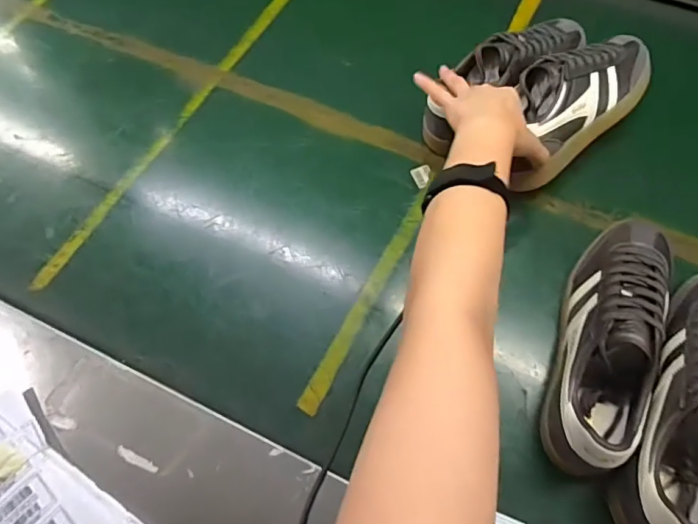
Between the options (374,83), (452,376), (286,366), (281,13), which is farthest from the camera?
(281,13)

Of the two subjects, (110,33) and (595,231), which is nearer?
(595,231)

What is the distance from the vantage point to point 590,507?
418mm

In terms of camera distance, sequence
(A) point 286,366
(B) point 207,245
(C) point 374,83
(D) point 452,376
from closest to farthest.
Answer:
(D) point 452,376 < (A) point 286,366 < (B) point 207,245 < (C) point 374,83

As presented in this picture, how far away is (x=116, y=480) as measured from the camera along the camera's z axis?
47.2 cm

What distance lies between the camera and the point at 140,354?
54.6cm

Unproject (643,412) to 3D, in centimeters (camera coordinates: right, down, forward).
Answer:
(25.3, 12.9, 38.5)

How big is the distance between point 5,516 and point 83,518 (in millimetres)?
67

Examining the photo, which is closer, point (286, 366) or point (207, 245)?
point (286, 366)

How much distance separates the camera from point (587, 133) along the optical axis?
540 millimetres

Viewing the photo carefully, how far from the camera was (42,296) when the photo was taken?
1.964 ft

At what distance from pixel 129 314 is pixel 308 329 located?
0.649 feet

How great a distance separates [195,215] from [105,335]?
16.5 cm

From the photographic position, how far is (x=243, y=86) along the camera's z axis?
700 mm

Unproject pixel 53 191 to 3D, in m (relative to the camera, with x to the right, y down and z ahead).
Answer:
(-0.353, -0.086, 0.652)

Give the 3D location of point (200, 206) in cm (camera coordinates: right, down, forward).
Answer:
(-17.4, -6.7, 62.2)

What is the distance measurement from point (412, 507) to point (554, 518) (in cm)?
27.4

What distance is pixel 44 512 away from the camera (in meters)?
0.450

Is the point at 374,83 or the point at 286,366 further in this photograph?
the point at 374,83

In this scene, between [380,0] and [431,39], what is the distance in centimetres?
11.6

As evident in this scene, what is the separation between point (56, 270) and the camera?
2.026ft

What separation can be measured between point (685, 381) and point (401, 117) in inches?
17.86

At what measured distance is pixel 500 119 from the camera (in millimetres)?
420
